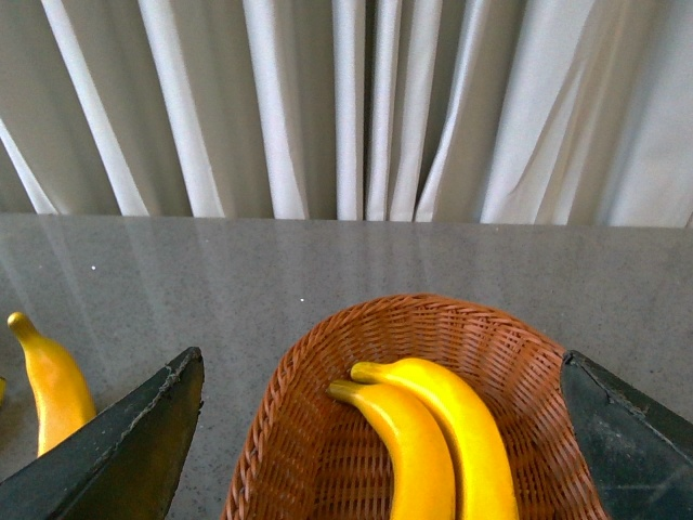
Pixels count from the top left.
Q1. Please report the left/right offset of the brown woven wicker basket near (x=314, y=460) from the gripper. Report lengths in inches. Tell me briefly.
A1. 1.2 inches left, roughly.

Q2. how far do I still have to push forward to be even with the brown woven wicker basket
Report lengths in inches. Tell me briefly.
A2. Around 4.8 inches to go.

